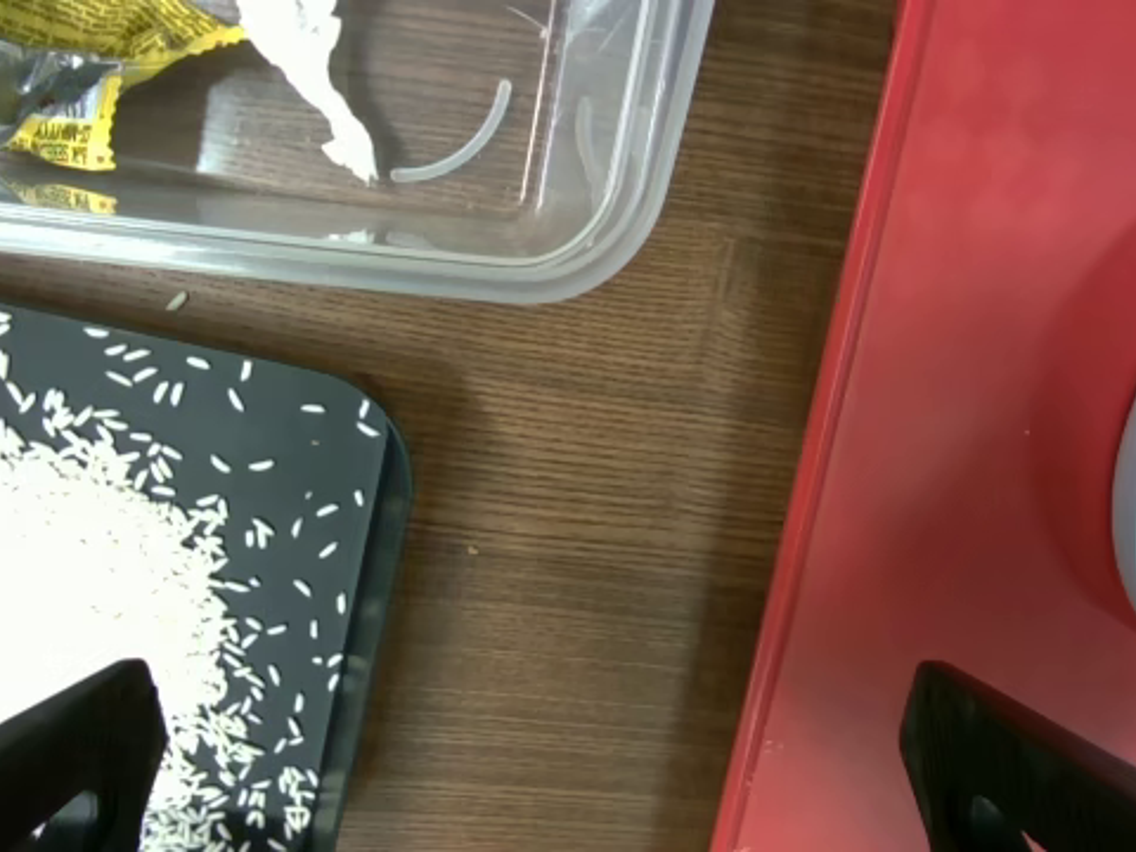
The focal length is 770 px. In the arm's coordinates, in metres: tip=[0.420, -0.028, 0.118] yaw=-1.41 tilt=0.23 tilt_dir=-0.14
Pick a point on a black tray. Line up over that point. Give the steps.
Black tray: pixel (334, 450)
Spot straight below the gripper: (503, 443)
Gap right in the image: about -0.047 m
Gap up in the image: about -0.001 m
Image right, in the arm's axes = (cos(yaw), sin(yaw)) = (cos(-1.41), sin(-1.41)) = (0.160, -0.987)
Image up, in the arm's axes = (-sin(yaw), cos(yaw)) = (0.987, 0.160)
Move = gap right * image right + gap up * image up = -0.047 * (0.160, -0.987) + (-0.001) * (0.987, 0.160) = (-0.009, 0.046) m
Goal = tip + move = (0.420, -0.028) + (-0.009, 0.046) = (0.411, 0.018) m
Distance to move = sqrt((-0.009)^2 + 0.046^2) = 0.047 m
Lined up before the move (within 0.02 m)? 0.047 >= 0.02, so no
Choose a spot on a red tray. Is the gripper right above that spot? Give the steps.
Red tray: pixel (1082, 164)
Spot straight below the gripper: (503, 443)
Gap right in the image: about 0.161 m
Gap up in the image: about 0.080 m
Image right, in the arm's axes = (cos(yaw), sin(yaw)) = (cos(-1.41), sin(-1.41)) = (0.160, -0.987)
Image up, in the arm's axes = (-sin(yaw), cos(yaw)) = (0.987, 0.160)
Move = gap right * image right + gap up * image up = 0.161 * (0.160, -0.987) + 0.080 * (0.987, 0.160) = (0.105, -0.146) m
Goal = tip + move = (0.420, -0.028) + (0.105, -0.146) = (0.525, -0.174) m
Distance to move = sqrt(0.105^2 + (-0.146)^2) = 0.180 m
Lined up (within 0.02 m)? 0.180 >= 0.02, so no
